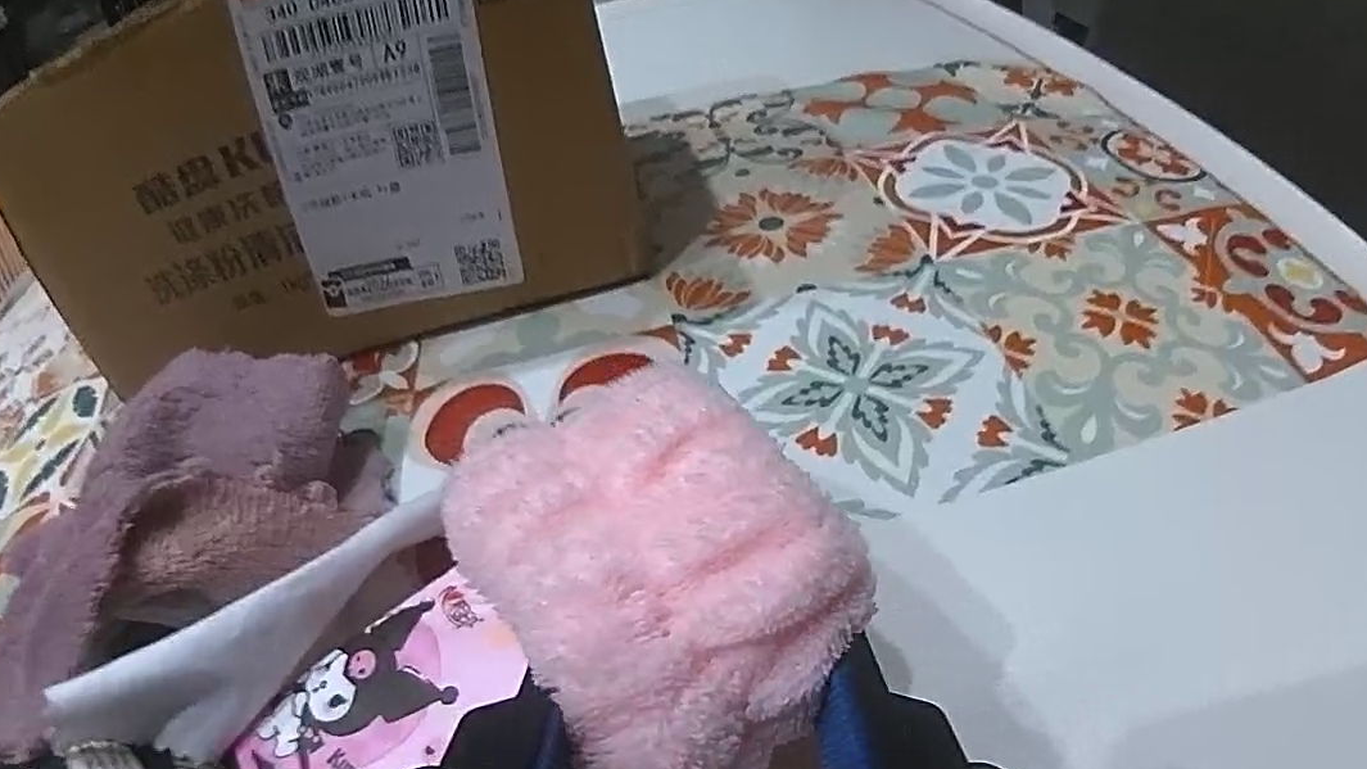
1. Moving the purple towel at (220, 416) toward the pink fluffy cloth at (683, 589): up or down, as seen in the picture?
1) down
2) up
1
2. For the purple towel at (220, 416) to end up at the patterned tile runner at (960, 283), does it shift right or left?
1) right
2) left
1
3. Given the pink fluffy cloth at (683, 589), is the patterned tile runner at (960, 283) left or right of it in the image?
1) left
2) right
2
4. Would you say the pink fluffy cloth at (683, 589) is farther from the viewer than the patterned tile runner at (960, 283), or closer to the viewer?
1) farther
2) closer
2
